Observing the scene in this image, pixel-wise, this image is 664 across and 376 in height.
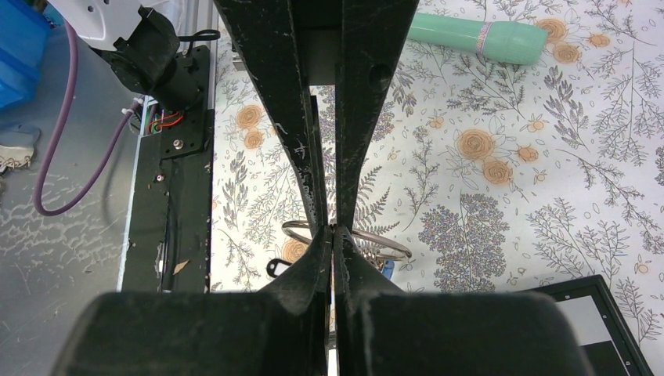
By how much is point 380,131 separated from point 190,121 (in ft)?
0.919

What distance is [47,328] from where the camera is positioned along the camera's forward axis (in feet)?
1.417

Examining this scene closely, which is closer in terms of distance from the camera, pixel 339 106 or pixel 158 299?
pixel 158 299

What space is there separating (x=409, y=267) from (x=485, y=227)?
8.9 cm

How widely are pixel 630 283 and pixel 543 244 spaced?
75 mm

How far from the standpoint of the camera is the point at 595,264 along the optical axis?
1.035ft

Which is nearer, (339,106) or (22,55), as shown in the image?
(339,106)

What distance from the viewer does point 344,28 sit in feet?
0.315

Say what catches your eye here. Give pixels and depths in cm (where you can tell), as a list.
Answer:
- black-tagged key (281, 268)
- teal stick (478, 35): 39.9 cm

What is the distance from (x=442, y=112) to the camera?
41.1cm

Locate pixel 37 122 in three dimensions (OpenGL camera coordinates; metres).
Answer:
(-0.527, 0.123, -0.593)

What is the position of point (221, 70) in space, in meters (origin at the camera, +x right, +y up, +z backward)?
(-0.178, 0.192, -0.531)

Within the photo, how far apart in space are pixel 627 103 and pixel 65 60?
0.894 metres

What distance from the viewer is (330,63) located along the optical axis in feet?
0.355

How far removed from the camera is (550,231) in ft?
1.098

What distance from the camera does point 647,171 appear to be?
33.3 centimetres

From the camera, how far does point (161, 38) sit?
409 millimetres

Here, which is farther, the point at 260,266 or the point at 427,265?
the point at 260,266
